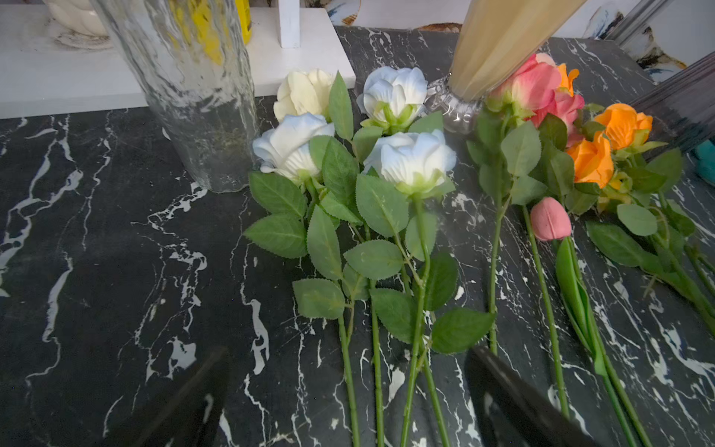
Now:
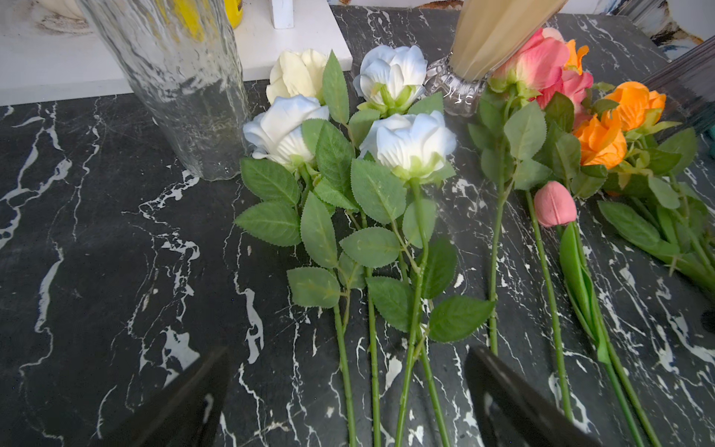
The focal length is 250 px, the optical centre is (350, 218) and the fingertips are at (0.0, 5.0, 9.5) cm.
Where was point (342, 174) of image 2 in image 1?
[347, 188]
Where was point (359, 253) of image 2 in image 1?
[363, 265]
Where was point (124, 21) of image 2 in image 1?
[149, 45]
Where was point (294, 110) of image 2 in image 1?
[302, 127]
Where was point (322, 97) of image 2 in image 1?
[328, 114]
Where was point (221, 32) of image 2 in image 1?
[237, 56]
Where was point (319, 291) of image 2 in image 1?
[324, 302]
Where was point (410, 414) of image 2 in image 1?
[413, 425]
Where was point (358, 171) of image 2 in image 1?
[363, 185]
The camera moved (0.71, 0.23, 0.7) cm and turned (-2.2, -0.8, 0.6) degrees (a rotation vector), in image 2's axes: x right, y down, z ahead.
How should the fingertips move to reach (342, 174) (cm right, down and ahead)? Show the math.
Match in image 1: (347, 188)
Lens distortion: small
With the camera's turn undone = (347, 188) rotated by (2.2, 0.8, -0.6) degrees = (350, 178)
Disparity in x = 350 - 342 = 8 px, too small to triangulate
Estimated depth ≈ 23.8 cm
Right of the camera ≈ -0.7 cm
Down from the camera ≈ -3.9 cm
From the fingertips = (right, down, depth) - fingertips = (-0.7, -3.9, 23.8) - (0.0, 5.0, 9.5) = (-0.7, -8.9, 14.3) cm
Between the fingers? no
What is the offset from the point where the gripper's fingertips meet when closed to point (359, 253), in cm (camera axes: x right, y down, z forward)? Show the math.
Match in image 1: (363, 265)
Lens distortion: small
With the camera's turn undone = (363, 265) rotated by (2.2, 0.8, -0.6) degrees = (367, 255)
Disparity in x = 367 - 359 = 8 px, too small to triangulate
Estimated depth ≈ 22.8 cm
Right of the camera ≈ 0.9 cm
Down from the camera ≈ 3.0 cm
From the fingertips = (right, down, depth) - fingertips = (0.9, 3.0, 22.8) - (0.0, 5.0, 9.5) = (0.9, -2.0, 13.3) cm
Between the fingers? no
